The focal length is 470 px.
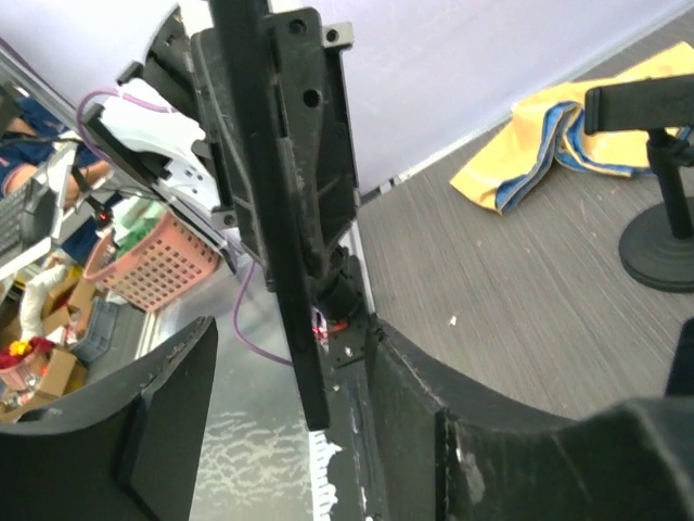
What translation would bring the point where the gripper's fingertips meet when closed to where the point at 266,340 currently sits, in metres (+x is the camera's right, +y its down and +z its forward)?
(-0.121, 0.117, 0.646)

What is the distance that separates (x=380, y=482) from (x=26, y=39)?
2.609ft

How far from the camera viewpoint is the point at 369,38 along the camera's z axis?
2.504ft

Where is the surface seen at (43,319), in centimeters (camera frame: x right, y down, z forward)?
(-229.2, 44.7, 330.7)

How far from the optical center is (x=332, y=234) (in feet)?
0.733

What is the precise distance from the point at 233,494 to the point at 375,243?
1.430 feet

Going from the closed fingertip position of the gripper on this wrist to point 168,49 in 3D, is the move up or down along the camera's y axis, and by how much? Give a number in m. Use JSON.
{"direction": "up", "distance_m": 0.148}

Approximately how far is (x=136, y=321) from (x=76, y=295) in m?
0.671

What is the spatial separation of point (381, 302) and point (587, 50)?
552mm

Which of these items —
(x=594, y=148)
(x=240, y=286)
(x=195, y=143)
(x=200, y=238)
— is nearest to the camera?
(x=195, y=143)

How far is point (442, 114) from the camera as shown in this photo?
34.33 inches

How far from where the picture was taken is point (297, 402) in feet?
2.193

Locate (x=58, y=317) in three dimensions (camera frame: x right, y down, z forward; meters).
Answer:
(-2.140, 0.422, 3.250)

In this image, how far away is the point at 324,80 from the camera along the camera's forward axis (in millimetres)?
201

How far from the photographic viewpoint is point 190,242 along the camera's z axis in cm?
98.2

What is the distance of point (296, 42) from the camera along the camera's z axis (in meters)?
0.198

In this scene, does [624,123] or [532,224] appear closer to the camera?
[624,123]

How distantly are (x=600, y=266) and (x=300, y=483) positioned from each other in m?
0.436

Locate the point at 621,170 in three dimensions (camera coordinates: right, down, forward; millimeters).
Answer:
(320, -105, 583)

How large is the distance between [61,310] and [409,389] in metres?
3.816

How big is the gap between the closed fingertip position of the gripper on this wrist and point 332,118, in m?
0.115

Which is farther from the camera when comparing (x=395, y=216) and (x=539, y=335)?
(x=395, y=216)

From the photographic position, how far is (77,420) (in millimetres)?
60

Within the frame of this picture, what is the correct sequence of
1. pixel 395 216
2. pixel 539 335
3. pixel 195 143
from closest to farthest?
pixel 195 143
pixel 539 335
pixel 395 216

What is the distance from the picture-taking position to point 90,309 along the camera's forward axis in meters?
3.166

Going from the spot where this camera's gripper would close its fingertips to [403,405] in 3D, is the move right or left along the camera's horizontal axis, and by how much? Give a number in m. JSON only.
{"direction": "right", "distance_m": 0.030}

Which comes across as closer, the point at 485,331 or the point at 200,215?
the point at 485,331
